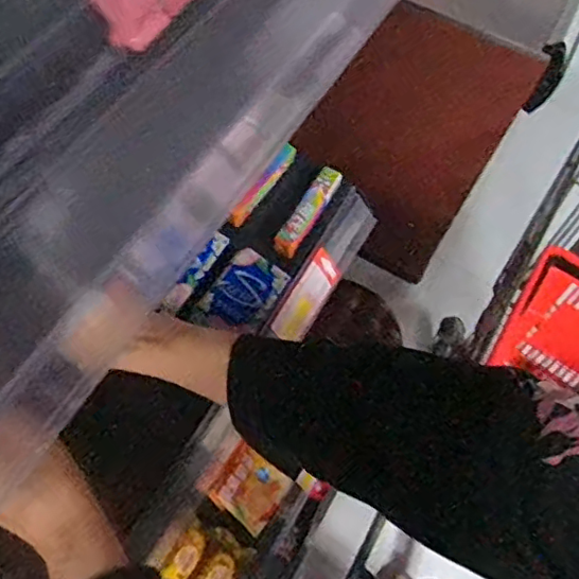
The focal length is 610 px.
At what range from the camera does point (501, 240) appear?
1.52m

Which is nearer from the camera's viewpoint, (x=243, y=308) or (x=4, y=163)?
(x=4, y=163)

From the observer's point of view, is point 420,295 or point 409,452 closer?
point 409,452

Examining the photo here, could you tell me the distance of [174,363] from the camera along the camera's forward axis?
0.40m

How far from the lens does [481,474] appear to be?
0.36 m

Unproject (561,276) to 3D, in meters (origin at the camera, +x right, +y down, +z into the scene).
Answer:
(0.430, -0.023, 0.983)

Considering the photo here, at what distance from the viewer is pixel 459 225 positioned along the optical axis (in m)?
1.51

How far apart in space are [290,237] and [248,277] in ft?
0.18

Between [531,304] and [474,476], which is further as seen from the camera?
[531,304]

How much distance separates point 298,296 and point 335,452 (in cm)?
16.8

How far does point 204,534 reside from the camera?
924mm

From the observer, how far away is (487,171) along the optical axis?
4.664 feet

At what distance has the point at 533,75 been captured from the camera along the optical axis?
3.378 ft

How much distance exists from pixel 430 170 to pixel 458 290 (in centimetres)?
33.4

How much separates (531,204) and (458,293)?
0.28 m

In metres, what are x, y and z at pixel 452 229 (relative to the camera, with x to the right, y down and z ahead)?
(0.402, -0.151, 1.516)

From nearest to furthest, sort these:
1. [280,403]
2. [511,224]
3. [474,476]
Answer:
[474,476], [280,403], [511,224]

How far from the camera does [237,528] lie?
0.95 meters

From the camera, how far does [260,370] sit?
0.41 meters

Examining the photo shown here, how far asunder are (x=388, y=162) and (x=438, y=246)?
0.25m

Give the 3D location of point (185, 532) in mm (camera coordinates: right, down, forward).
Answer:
(-154, 354, 919)

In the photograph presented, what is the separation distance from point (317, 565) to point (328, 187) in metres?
0.92

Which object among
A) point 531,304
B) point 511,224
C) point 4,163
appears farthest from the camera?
point 511,224
